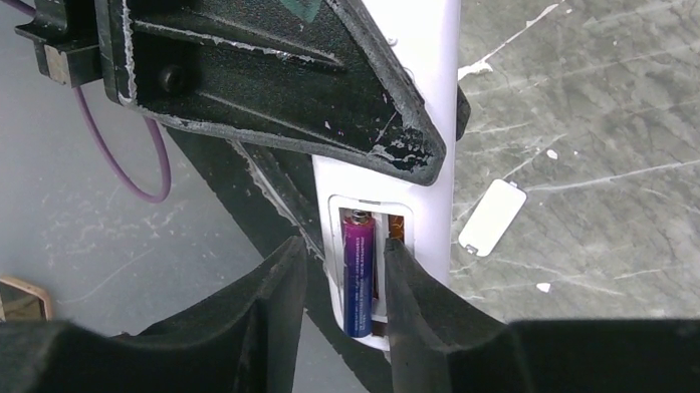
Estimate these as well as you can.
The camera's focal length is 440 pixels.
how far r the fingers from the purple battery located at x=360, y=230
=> Looks like 13 mm.
